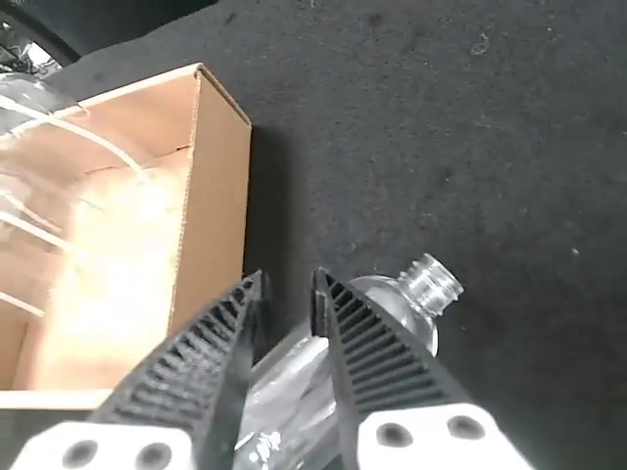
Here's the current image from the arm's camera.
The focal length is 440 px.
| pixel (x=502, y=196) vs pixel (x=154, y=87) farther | Pixel (x=154, y=87) |
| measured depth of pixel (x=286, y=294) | 8.6 inches |
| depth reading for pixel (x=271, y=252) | 9.1 inches |
